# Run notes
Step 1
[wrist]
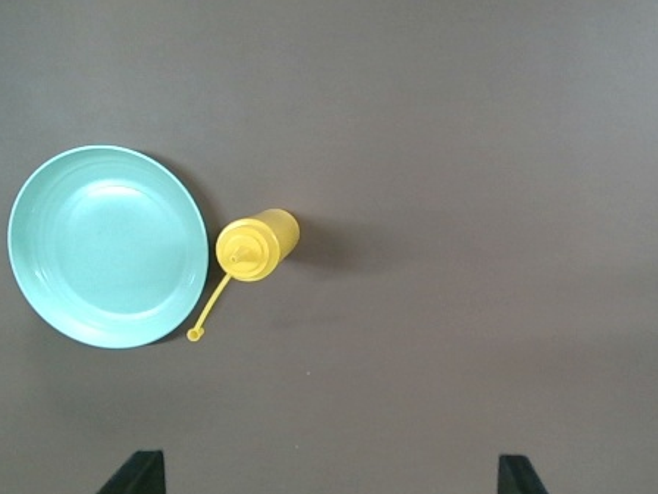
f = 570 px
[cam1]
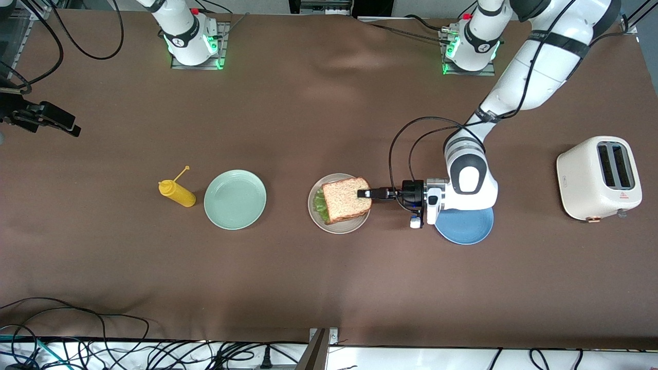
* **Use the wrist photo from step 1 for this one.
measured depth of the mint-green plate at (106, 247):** 588 millimetres
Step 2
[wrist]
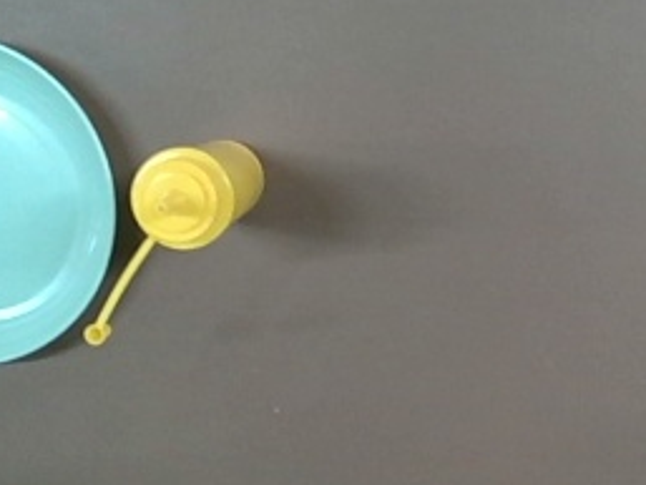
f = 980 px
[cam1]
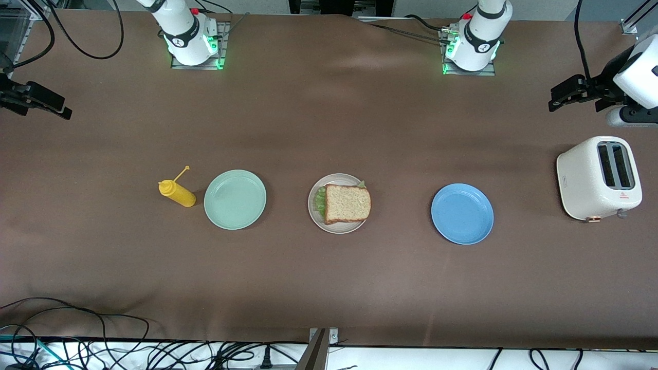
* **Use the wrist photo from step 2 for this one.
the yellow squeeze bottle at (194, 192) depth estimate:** 448 millimetres
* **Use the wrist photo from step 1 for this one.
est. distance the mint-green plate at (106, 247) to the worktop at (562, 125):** 462 millimetres
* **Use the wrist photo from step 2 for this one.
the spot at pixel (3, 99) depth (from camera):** 595 millimetres
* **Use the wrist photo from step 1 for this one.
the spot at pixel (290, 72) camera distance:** 548 millimetres
